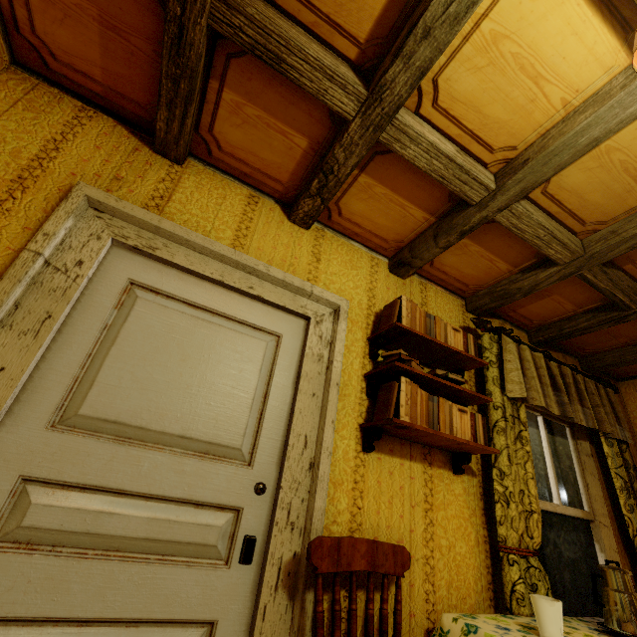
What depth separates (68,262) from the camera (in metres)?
1.39

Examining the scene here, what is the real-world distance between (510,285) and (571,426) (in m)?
1.54

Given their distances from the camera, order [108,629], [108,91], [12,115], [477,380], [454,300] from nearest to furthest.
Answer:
1. [108,629]
2. [12,115]
3. [108,91]
4. [477,380]
5. [454,300]

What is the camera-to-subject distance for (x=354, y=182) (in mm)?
1940

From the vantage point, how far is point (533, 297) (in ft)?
8.59

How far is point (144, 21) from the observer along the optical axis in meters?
1.40

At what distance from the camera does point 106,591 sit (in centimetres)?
110

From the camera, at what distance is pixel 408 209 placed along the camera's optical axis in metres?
2.05

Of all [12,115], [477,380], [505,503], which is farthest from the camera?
[477,380]

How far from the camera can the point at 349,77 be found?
54.6 inches

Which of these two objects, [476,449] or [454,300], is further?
[454,300]

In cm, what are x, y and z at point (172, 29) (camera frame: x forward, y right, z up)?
(131, -60, 119)

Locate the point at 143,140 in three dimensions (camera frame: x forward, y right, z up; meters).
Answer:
(1.81, -0.99, 1.01)

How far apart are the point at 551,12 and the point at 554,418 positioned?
9.29 feet

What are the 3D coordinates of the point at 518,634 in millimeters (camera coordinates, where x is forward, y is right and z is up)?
(1312, 822, -1302)

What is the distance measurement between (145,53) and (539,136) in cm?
194

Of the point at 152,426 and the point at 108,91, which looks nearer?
the point at 152,426

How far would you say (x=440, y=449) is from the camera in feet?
6.51

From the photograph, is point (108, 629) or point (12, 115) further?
point (12, 115)

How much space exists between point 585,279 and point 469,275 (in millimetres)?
731

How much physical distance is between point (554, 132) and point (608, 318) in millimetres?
1795

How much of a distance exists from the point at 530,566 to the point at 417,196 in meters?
2.25

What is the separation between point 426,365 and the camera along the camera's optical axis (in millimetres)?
2227
